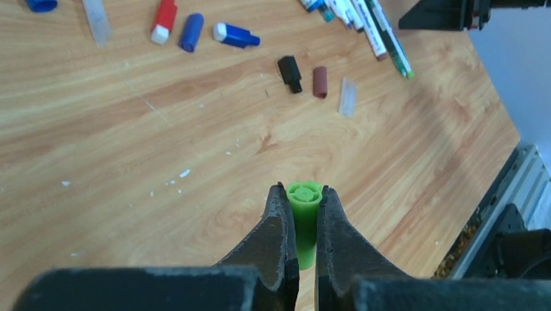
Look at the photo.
more remote of pixel (57,248) and pixel (460,42) ... Pixel (460,42).
dist pixel (460,42) to pixel (185,172) ... 53.8 centimeters.
pixel (3,21) depth ... 23.4 centimeters.
